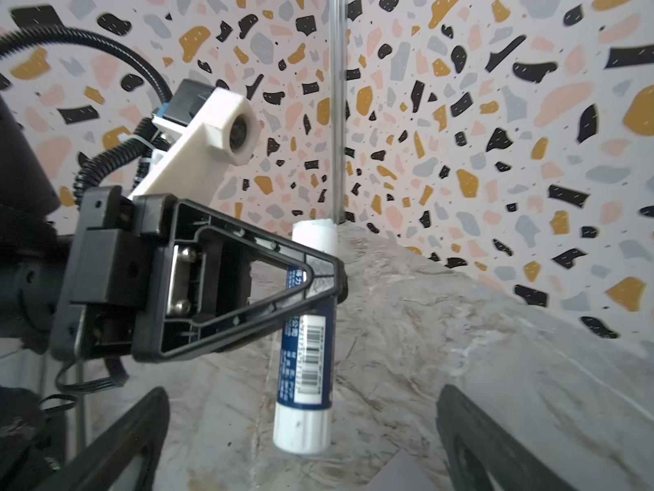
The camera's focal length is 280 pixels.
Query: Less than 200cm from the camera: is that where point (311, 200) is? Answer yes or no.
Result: Yes.
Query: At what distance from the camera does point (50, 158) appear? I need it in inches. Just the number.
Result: 17.0
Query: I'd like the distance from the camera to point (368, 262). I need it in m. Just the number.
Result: 0.695
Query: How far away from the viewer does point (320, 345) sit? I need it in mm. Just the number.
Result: 119
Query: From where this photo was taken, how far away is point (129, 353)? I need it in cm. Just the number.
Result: 11.0
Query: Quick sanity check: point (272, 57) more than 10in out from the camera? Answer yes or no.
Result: Yes.
